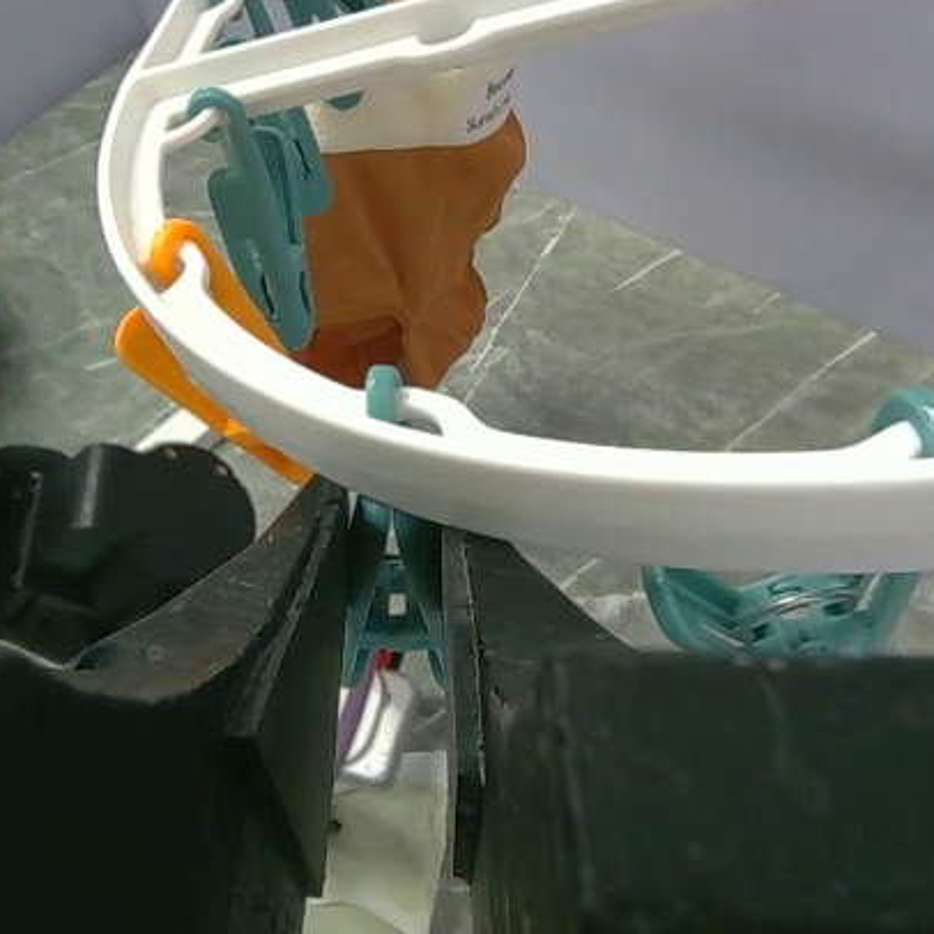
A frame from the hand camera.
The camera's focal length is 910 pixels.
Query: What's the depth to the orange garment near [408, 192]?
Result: Its depth is about 258 mm.
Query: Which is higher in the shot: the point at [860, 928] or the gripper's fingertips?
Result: In the shot, the gripper's fingertips appear higher than the point at [860, 928].
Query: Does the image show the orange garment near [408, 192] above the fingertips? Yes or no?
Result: Yes.
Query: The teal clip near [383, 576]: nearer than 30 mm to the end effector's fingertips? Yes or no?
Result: Yes
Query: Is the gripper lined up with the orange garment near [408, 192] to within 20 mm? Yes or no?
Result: No
